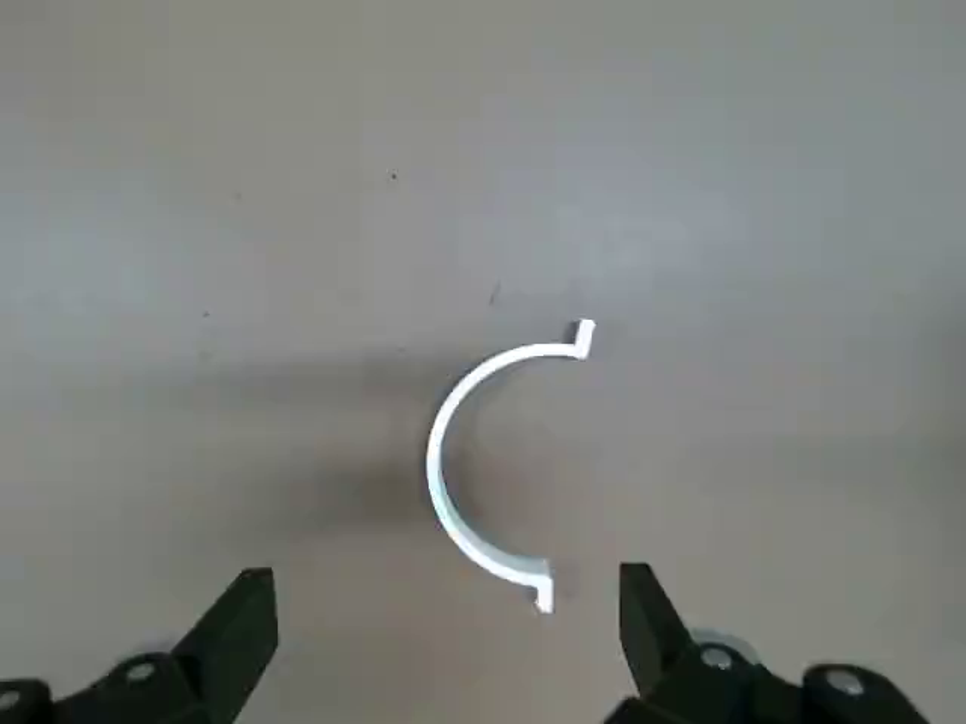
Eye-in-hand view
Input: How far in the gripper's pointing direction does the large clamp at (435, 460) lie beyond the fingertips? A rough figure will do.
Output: Close to 9 inches.
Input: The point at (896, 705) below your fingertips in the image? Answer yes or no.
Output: Yes.
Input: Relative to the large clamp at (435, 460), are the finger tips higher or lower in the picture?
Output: In the picture, the finger tips appear lower than the large clamp at (435, 460).
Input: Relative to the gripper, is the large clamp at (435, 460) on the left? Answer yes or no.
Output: yes
